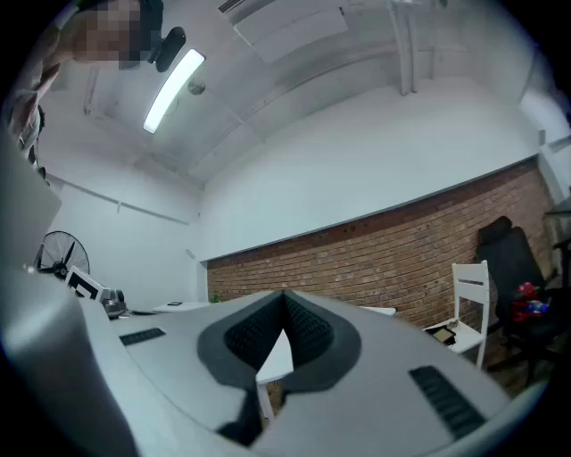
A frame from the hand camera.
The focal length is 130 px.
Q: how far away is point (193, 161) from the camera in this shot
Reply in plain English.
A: About 2.14 metres.
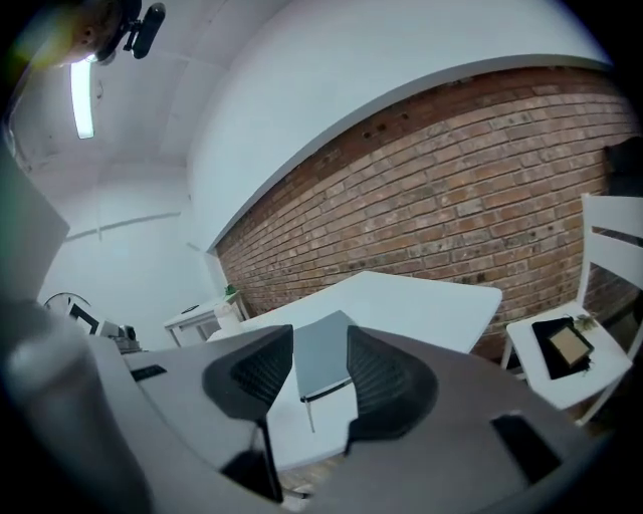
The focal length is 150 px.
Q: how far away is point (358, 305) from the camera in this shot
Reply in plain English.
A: About 0.43 metres.
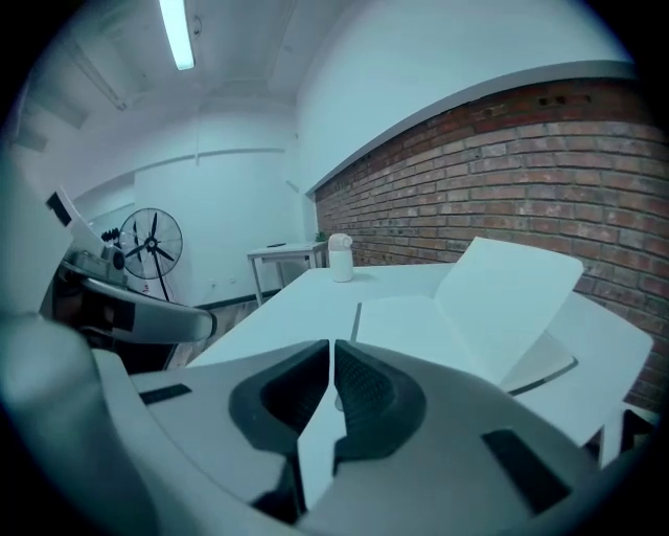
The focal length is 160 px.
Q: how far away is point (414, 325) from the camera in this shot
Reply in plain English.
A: About 0.23 metres.
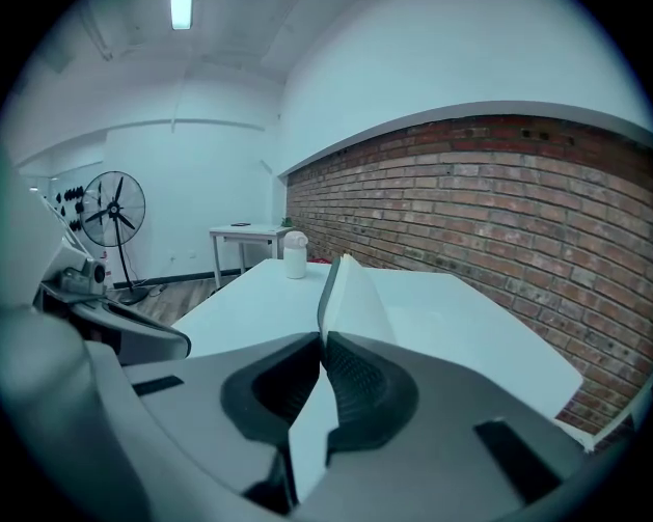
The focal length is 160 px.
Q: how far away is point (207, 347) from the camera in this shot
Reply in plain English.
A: About 0.19 metres.
